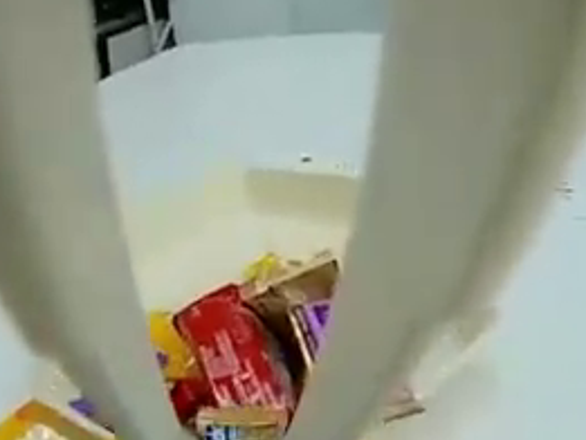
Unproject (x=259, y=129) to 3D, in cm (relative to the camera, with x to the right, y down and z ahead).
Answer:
(-3.2, -9.0, 46.2)

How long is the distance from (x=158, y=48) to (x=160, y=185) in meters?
2.272

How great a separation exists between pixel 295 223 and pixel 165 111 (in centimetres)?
33.8

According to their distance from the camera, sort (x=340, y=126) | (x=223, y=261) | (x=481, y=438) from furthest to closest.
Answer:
(x=340, y=126) > (x=223, y=261) > (x=481, y=438)

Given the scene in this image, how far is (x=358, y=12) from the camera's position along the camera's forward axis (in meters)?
2.349

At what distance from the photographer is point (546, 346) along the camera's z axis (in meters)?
0.197

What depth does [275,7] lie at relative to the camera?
221.3 centimetres

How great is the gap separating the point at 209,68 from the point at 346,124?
37.0 cm

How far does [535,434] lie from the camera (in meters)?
0.160

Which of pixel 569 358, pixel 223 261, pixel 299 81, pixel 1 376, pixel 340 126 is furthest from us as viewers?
pixel 299 81

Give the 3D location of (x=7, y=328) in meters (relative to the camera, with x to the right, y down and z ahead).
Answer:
(-0.169, 0.067, 0.243)

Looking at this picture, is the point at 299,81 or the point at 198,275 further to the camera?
the point at 299,81

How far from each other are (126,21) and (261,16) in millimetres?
691

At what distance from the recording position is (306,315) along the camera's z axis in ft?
0.547

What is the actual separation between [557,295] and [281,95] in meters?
0.406

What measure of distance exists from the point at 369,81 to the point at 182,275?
0.393m

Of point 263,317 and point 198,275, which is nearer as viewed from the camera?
point 263,317

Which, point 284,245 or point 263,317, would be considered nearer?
point 263,317

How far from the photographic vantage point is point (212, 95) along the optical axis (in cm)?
59.0

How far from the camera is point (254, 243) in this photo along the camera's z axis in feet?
0.943

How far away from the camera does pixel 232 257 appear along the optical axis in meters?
0.278

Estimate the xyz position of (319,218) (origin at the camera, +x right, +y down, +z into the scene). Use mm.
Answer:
(17, -1, 292)

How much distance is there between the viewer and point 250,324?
17.6 cm
